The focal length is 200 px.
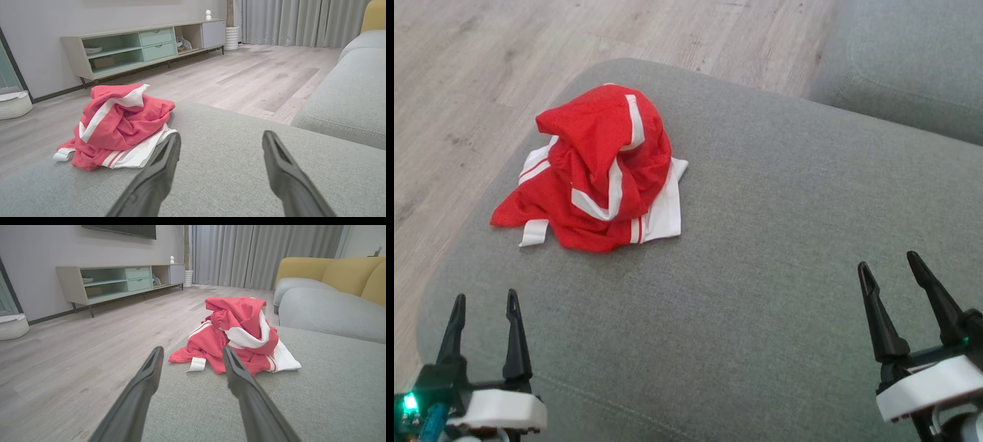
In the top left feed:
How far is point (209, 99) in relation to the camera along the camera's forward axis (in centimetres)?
158.5

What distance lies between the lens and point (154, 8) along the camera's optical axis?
2.59 m

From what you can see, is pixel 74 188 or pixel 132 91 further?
pixel 132 91

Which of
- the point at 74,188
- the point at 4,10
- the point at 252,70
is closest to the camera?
the point at 74,188

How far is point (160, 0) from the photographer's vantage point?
8.600ft

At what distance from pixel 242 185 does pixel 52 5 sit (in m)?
2.29

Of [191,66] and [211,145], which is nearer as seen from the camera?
[211,145]

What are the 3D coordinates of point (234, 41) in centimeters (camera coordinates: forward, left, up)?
(338.1, -68.6, 111.6)

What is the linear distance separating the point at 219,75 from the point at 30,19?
167.8 cm

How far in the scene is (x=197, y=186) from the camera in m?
0.28

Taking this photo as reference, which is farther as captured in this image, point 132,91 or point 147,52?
point 147,52

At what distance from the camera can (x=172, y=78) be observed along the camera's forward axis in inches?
87.86

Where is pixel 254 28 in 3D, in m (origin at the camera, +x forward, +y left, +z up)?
(3.799, -1.155, 1.508)

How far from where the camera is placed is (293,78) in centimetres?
181.7

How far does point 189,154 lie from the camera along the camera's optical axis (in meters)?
0.35

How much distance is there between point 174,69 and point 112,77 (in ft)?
2.31

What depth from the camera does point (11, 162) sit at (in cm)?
112.9

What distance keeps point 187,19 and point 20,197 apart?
9.840 ft

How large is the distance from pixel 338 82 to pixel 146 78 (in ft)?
6.55

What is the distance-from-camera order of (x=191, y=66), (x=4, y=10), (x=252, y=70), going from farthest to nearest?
(x=191, y=66)
(x=252, y=70)
(x=4, y=10)

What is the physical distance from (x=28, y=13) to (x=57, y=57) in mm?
387

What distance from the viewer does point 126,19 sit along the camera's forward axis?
238.0cm

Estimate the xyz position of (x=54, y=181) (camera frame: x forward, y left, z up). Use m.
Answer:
(0.359, 0.233, -0.124)
